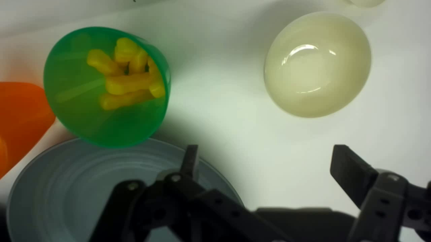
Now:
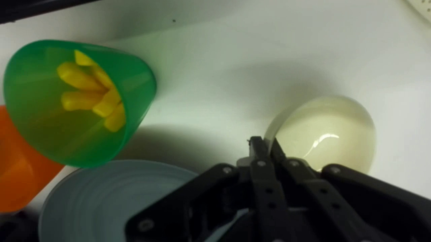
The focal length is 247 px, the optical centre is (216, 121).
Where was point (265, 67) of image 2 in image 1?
[219, 41]
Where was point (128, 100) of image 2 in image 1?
moved
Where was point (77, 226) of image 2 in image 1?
[50, 213]
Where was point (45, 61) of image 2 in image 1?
moved
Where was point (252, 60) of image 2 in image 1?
[207, 35]
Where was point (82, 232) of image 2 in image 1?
[55, 218]
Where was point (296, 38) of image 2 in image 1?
[243, 14]
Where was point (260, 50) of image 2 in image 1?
[214, 26]
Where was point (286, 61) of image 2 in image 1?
[237, 35]
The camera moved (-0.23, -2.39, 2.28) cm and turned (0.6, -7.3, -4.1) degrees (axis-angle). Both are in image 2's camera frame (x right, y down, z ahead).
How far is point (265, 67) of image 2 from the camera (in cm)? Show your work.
Match in image 1: (219, 41)
Lens distortion: small
Without the rotation = (219, 41) rotated by (-0.6, 7.3, 4.1) degrees = (256, 45)
Disparity in y = 45 - 67 = -22 px
Pixels from centre = 45 - 121 = -76 px
Depth = (focal length · move down - pixels from centre · move ahead) / disparity = (247 · (-2.39) - (-76) · 2.28) / (-22) = (-590.33 - (-173.28)) / (-22) = -417.05 / (-22) = 19.0 cm
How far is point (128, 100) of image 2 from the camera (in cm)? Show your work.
Match in image 1: it moved, so can't triangulate
Depth by eye ≈ 13.7 cm
